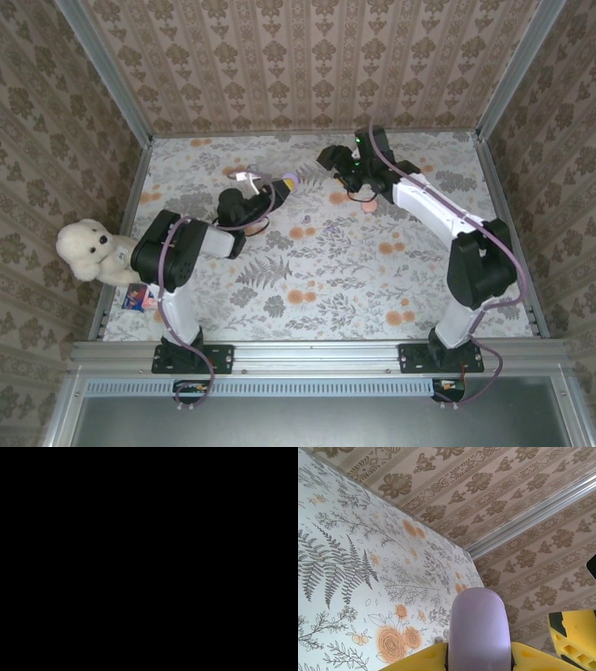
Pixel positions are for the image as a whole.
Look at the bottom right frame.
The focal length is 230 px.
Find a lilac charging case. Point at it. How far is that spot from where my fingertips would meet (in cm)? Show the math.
Where the fingertips would meet: at (477, 655), depth ≈ 9.4 cm
Lilac charging case: at (479, 642), depth ≈ 6.8 cm
Forward = object depth - fingertip depth = 6.8 - 9.4 = -2.6 cm
Right of the fingertips ≈ 0.0 cm
Down from the fingertips ≈ -1.3 cm
Distance = √(forward² + right² + down²) = √((-2.6)² + 0.0² + (-1.3)²) = 2.9 cm
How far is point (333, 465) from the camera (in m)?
0.37
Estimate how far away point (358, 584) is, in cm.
26.6
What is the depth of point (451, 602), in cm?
46.6
